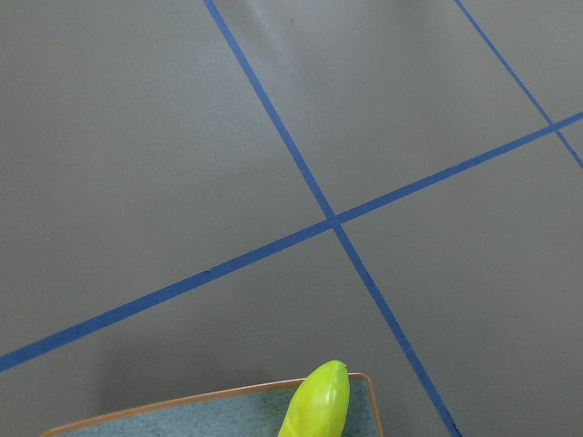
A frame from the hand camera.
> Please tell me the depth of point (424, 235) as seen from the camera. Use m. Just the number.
0.448
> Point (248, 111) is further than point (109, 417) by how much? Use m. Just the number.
0.194
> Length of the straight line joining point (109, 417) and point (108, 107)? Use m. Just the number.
0.268
